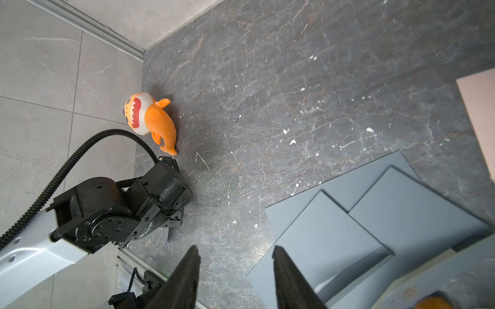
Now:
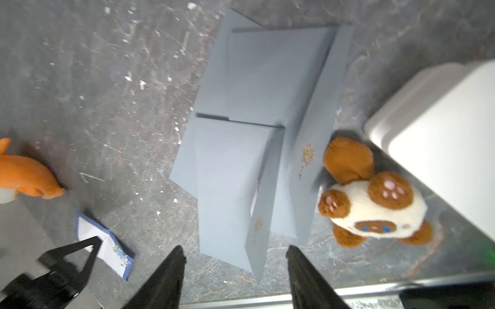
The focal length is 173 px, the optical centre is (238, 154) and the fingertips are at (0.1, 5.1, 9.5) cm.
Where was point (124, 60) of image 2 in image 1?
[291, 120]
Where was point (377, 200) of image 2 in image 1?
out of view
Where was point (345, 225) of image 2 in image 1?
out of view
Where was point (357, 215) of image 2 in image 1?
out of view
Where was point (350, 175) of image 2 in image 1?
out of view
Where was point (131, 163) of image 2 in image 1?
[242, 177]
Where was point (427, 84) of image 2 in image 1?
out of view
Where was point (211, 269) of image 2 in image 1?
[245, 296]
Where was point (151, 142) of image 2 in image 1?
[269, 177]
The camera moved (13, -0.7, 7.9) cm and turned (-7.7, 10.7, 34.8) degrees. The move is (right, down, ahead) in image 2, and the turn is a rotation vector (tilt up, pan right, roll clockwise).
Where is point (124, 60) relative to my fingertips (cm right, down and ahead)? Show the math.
Match in image 1: (291, 120)
Lens distortion: small
Without the rotation = (291, 120) rotated by (7.7, -10.7, -34.8) degrees = (225, 82)
Disparity in x = 225 − 124 = 101 px
Pixels from centre = 225 − 238 = -13 px
Depth = (focal length × move right − pixels from centre × move ahead) ÷ disparity = (173 × 13 − (-13) × 7.9) ÷ 101 = (2249 − (-102.7)) ÷ 101 = 2351.7 ÷ 101 = 23.3 cm
Right of the camera ≈ -15.3 cm
Down from the camera ≈ -11.9 cm
Offset = (right, down, depth) − fingertips = (-15.3, -11.9, 23.3) − (0.1, 5.1, 9.5) = (-15.4, -17.0, 13.8) cm
Is that point where the fingertips would close? no
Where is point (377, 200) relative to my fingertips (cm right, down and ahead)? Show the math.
Match in image 1: out of view, so can't triangulate
Depth ≈ 14.4 cm
Right of the camera ≈ 11.6 cm
Down from the camera ≈ 3.6 cm
Offset = (right, down, depth) − fingertips = (11.6, 3.6, 14.4) − (0.1, 5.1, 9.5) = (11.5, -1.5, 4.9) cm
Is that point where the fingertips would close? no
